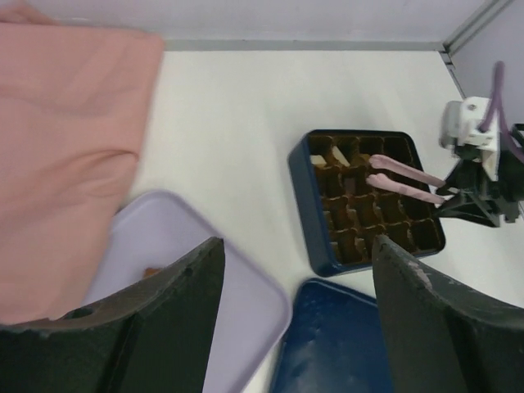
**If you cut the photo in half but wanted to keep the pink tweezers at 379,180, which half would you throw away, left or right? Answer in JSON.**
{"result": "left"}

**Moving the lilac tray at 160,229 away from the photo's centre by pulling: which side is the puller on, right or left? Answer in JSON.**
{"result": "left"}

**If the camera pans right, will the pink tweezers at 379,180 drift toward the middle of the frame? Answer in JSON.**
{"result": "yes"}

